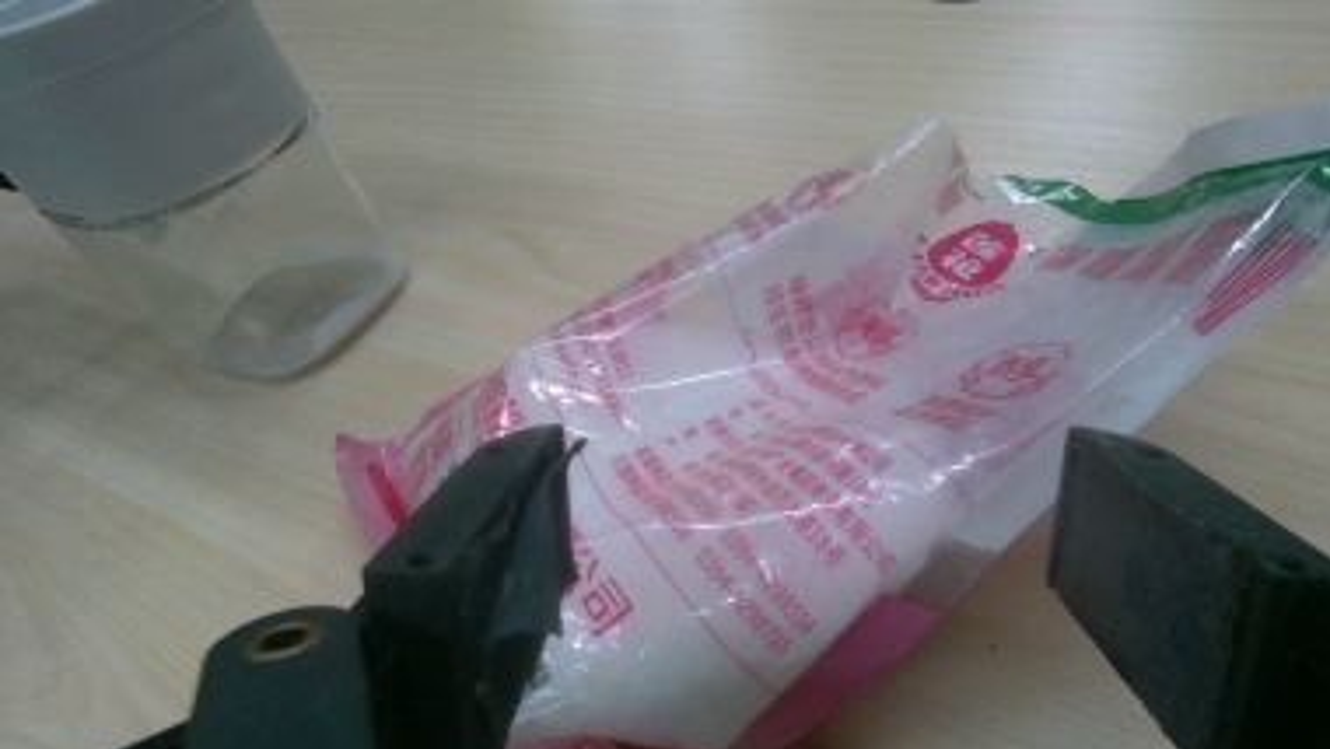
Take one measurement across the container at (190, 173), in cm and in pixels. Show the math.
Real size ≈ 8.2 cm
Edge pixels: (66, 241), (306, 97)
Apparent size = √((306 - 66)² + (241 - 97)²) = 280 px
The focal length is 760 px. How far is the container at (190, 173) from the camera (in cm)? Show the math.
Depth = focal length × real size / apparent size = 760 × 8.2 / 280 = 22.3 cm
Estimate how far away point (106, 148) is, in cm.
20.5
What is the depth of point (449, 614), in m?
0.07
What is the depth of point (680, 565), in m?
0.12
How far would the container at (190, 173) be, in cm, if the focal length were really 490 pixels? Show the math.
Depth = focal length × real size / apparent size = 490 × 8.2 / 280 = 14.3 cm
